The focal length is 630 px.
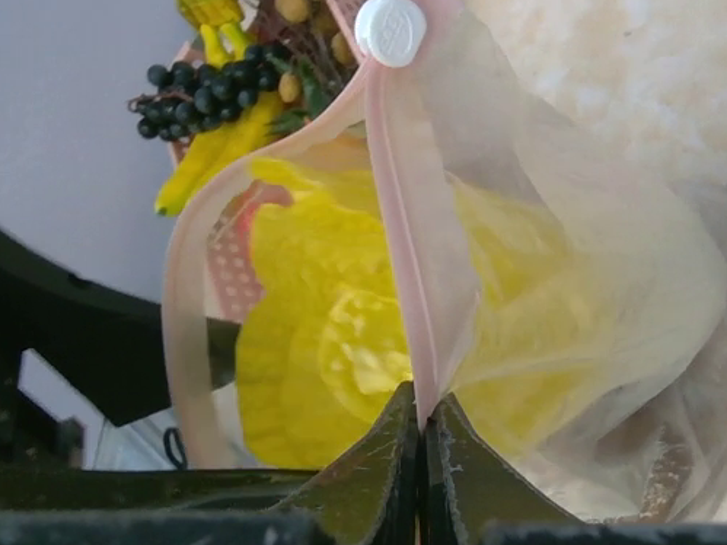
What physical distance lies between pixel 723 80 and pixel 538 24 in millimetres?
134

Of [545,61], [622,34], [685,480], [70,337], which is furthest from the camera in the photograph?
[545,61]

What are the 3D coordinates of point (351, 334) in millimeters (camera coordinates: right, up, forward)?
(-3, -19, 190)

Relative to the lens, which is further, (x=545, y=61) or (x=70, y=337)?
(x=545, y=61)

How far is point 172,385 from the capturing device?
22.2 centimetres

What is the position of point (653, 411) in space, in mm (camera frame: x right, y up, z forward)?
(161, -77, 329)

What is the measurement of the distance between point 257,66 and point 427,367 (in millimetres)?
427

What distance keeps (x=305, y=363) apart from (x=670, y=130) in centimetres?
26.3

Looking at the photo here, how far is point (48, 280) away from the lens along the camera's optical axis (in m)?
0.22

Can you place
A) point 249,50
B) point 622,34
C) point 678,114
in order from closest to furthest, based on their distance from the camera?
1. point 678,114
2. point 622,34
3. point 249,50

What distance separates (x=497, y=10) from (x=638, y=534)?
0.46 m

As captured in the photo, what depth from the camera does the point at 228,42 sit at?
1.738ft

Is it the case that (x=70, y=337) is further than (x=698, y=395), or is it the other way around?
(x=698, y=395)

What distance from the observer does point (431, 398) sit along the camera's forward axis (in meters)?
0.13

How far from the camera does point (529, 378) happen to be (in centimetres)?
17.2

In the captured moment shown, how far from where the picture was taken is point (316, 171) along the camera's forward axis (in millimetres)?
188

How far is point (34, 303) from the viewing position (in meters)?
0.22

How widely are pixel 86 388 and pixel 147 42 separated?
0.56 m

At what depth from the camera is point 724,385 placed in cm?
30.6

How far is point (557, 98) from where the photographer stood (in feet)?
1.31

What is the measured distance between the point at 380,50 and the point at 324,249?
0.07m

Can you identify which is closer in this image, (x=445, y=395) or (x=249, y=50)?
(x=445, y=395)

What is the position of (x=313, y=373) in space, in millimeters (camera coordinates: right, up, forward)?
(-15, -32, 199)
